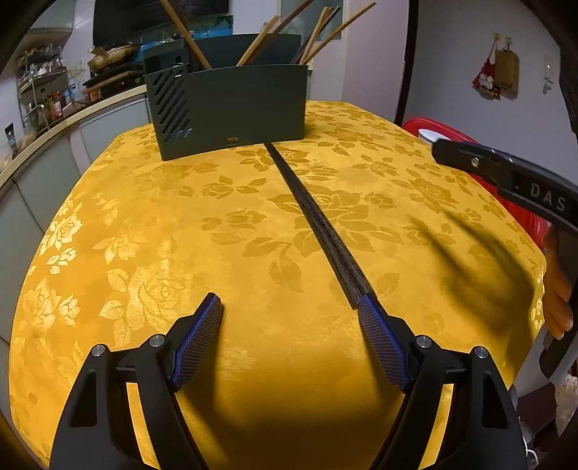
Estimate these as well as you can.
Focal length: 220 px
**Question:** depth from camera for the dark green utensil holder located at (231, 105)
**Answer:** Around 0.235 m.

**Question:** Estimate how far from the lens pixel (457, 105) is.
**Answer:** Around 1.200 m.

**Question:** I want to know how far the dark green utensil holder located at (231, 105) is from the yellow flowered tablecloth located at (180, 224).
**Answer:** Around 0.170 m.

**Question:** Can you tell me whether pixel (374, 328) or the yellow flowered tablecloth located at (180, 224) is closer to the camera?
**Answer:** Pixel (374, 328).

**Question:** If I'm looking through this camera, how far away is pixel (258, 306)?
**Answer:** Around 0.124 m.

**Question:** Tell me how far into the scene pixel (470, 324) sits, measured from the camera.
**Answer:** Around 0.109 m.

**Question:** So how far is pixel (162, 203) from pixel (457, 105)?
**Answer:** Around 2.153 m.

